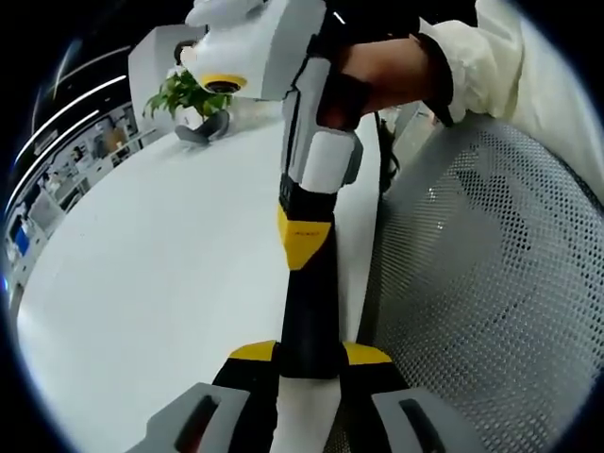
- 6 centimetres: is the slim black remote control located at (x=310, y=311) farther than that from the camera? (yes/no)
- yes
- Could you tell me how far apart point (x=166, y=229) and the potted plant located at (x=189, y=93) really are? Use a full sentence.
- Measured point to point, point (x=166, y=229) and the potted plant located at (x=189, y=93) are 49.0 centimetres apart.
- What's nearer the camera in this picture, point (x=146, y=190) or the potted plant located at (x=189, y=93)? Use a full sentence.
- Between the potted plant located at (x=189, y=93) and point (x=146, y=190), the nearer to the camera turns out to be point (x=146, y=190).
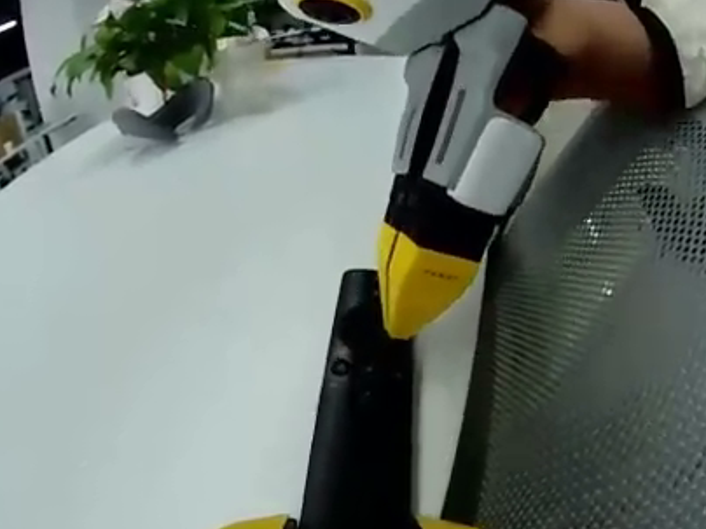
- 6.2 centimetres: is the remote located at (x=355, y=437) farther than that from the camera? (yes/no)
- yes
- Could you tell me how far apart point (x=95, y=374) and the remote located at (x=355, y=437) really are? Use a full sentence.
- Measured point to point, point (x=95, y=374) and the remote located at (x=355, y=437) are 15.9 centimetres apart.
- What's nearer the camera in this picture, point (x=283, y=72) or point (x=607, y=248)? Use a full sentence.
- Between point (x=607, y=248) and point (x=283, y=72), the nearer to the camera turns out to be point (x=607, y=248).
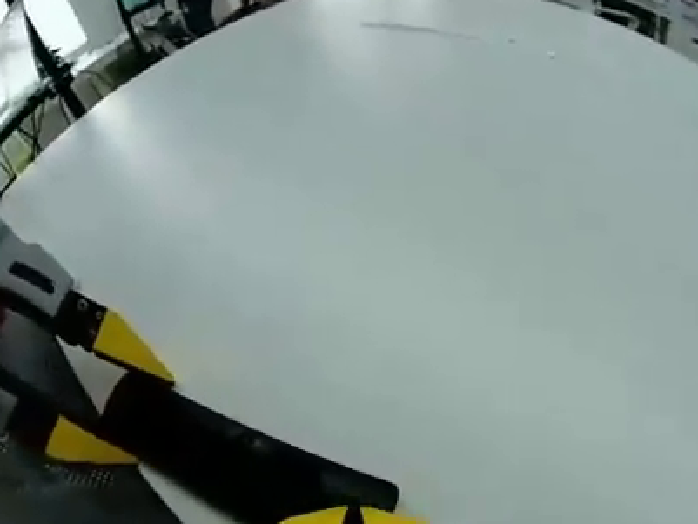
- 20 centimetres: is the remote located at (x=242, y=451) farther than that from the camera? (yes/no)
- no
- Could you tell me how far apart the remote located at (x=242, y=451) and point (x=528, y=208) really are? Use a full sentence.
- Measured point to point, the remote located at (x=242, y=451) and point (x=528, y=208) are 20.6 centimetres apart.
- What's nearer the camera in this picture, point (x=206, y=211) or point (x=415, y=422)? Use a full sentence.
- Between point (x=415, y=422) and point (x=206, y=211), the nearer to the camera turns out to be point (x=415, y=422).
